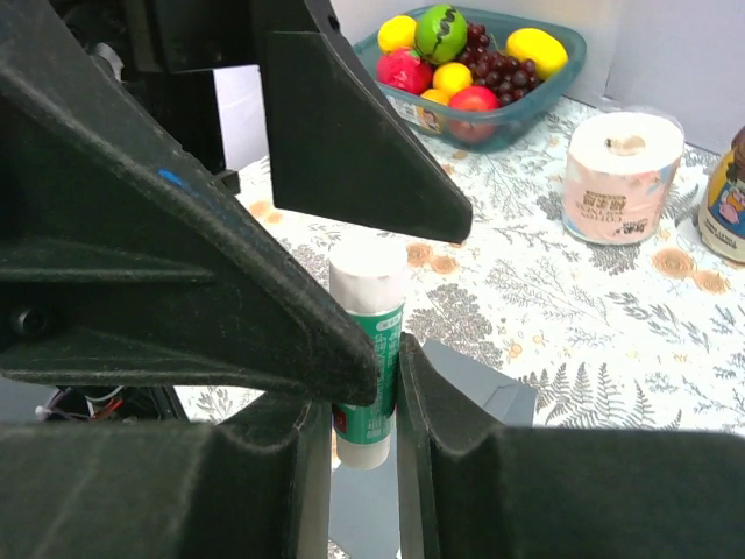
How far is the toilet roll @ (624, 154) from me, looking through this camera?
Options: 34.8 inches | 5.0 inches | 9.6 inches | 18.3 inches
18.3 inches
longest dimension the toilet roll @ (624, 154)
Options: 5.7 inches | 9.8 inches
5.7 inches
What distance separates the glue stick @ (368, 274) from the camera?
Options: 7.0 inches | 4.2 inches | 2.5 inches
4.2 inches
